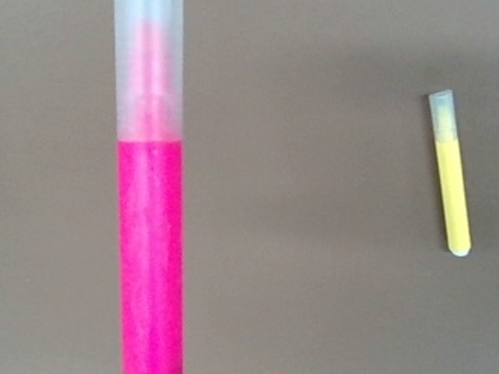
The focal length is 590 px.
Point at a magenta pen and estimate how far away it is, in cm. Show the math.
Location: (150, 267)
Edge pixels: (119, 246), (182, 246)
Size in pixels = 182 - 119 = 63 px
Actual size ≈ 1.5 cm
Distance from the camera = focal length × actual size / size in pixels = 590 × 1.5 / 63 = 14.0 cm
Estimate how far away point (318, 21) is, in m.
0.393
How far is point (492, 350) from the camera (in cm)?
49.6
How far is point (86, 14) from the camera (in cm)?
39.8
